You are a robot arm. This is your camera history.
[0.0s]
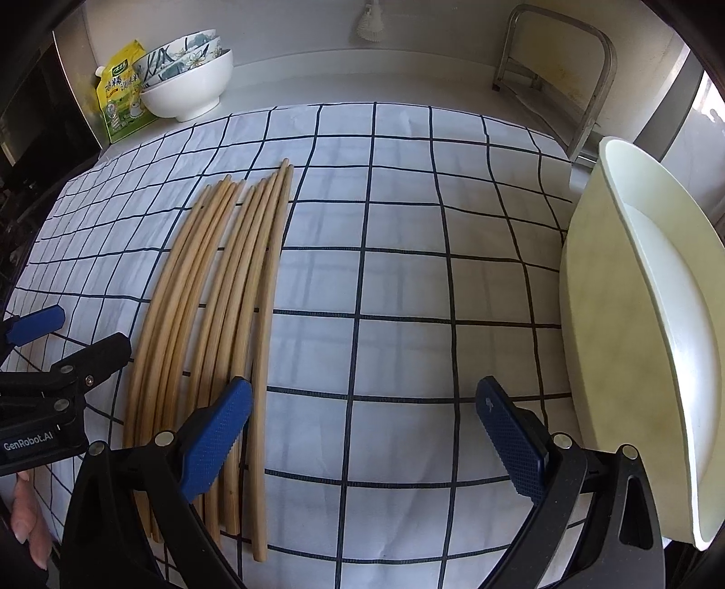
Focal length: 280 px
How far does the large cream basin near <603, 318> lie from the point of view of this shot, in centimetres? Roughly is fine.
8 centimetres.
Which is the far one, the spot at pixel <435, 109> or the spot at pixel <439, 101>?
The spot at pixel <439, 101>.
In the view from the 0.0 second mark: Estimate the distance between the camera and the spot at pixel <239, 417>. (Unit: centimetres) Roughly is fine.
10 centimetres.
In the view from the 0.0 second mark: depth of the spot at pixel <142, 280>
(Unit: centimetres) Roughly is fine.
14 centimetres.
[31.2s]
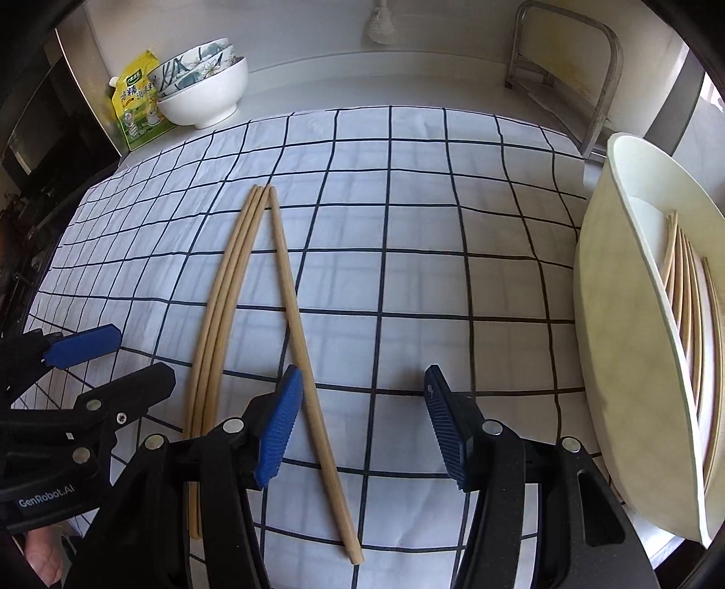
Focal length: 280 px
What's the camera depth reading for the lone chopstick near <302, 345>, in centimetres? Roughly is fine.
14 centimetres.
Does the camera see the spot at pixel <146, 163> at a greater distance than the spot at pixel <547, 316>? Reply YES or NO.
YES.
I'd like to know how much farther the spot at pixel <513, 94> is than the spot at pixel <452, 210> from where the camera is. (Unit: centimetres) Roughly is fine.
10 centimetres.
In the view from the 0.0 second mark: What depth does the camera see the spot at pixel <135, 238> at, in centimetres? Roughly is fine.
16 centimetres.
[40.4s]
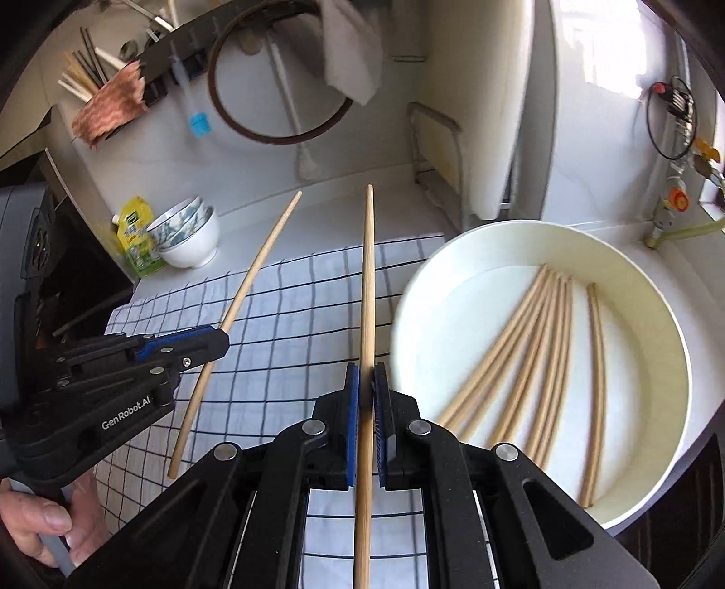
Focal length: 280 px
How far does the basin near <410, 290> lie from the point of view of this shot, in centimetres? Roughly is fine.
22 centimetres.
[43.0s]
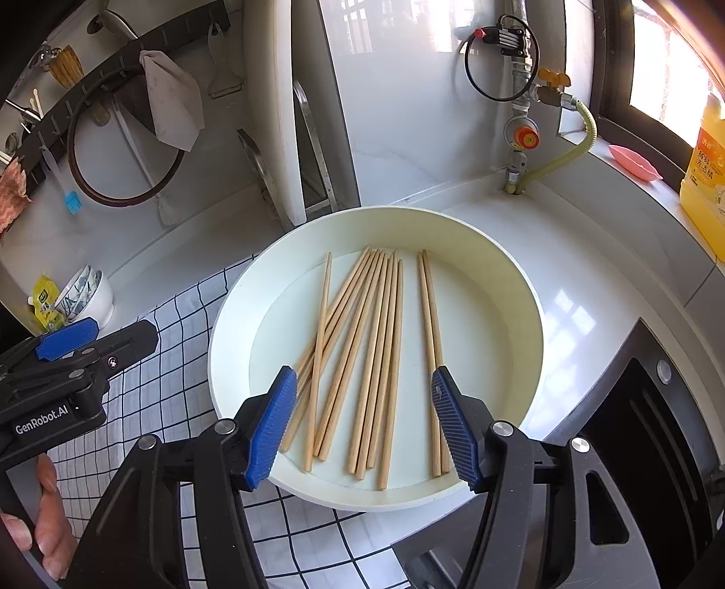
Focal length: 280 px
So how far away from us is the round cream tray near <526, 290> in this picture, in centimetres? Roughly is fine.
21 centimetres.
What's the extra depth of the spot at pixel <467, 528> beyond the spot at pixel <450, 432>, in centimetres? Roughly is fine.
8 centimetres.
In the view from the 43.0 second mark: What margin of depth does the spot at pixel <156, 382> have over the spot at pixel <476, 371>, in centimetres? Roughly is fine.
6 centimetres.
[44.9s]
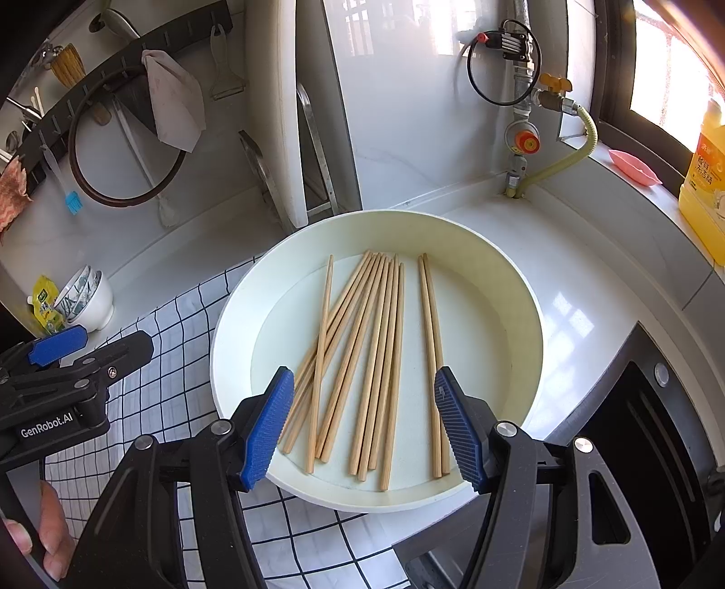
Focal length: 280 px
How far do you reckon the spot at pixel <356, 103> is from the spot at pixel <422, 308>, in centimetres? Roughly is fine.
23 centimetres.
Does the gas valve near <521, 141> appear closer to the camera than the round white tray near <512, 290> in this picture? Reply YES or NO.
NO.
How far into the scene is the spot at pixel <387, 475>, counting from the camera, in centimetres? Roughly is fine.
19 centimetres.
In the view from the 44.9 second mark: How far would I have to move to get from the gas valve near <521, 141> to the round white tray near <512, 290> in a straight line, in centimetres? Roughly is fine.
24 centimetres.
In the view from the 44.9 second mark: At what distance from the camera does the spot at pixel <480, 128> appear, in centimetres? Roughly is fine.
33 centimetres.
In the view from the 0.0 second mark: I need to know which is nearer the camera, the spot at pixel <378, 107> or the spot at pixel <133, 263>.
The spot at pixel <133, 263>.
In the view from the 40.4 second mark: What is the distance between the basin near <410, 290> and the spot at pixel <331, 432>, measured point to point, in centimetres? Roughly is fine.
16 centimetres.
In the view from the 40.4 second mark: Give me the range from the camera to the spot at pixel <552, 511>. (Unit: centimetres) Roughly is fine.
4 centimetres.
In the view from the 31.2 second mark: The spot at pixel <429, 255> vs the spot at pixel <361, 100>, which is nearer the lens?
The spot at pixel <429, 255>.
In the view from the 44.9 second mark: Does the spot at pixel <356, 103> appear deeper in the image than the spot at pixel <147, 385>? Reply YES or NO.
NO.
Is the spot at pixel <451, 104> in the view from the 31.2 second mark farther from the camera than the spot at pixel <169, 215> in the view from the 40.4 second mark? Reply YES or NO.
NO.
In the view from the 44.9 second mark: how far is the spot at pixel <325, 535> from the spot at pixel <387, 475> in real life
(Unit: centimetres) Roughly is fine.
9 centimetres.
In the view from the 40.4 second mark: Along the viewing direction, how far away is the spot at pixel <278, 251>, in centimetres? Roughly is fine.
43 centimetres.
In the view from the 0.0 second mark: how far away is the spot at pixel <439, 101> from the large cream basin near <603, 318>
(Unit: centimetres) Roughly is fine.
30 centimetres.
